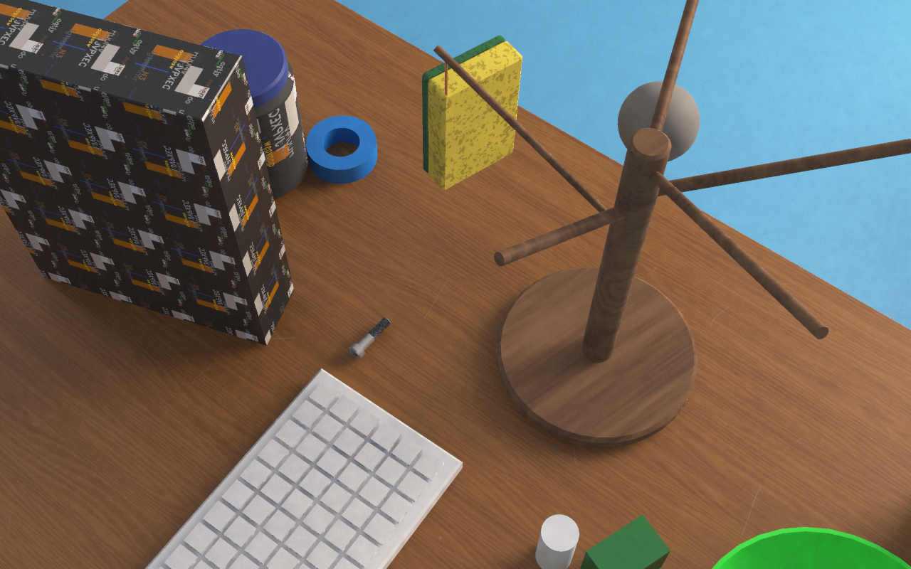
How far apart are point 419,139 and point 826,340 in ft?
1.24

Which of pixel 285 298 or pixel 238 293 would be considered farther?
pixel 285 298

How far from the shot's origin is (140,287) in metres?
0.81

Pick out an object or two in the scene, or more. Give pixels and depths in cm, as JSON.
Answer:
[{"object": "bolt", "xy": [369, 338], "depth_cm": 81.3}, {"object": "cylinder", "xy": [556, 542], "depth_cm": 69.1}]

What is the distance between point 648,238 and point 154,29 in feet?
1.65

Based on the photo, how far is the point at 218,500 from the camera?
739mm

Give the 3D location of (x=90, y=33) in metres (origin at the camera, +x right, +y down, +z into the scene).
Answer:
(-0.218, -0.150, 0.633)

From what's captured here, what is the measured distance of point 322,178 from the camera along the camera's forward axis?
906 millimetres

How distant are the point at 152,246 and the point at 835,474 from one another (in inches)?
20.30

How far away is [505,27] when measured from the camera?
190.1 centimetres

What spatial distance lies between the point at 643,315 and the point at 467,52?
25.3 centimetres

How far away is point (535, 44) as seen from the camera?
1.88 meters

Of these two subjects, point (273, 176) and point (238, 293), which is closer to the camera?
point (238, 293)

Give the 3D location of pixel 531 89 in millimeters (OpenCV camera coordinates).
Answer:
(130, -336, 1823)

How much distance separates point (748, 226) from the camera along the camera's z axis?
1673 mm

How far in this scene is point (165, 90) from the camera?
2.000ft

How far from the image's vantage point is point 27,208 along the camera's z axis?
759 mm

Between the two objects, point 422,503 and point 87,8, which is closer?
point 422,503
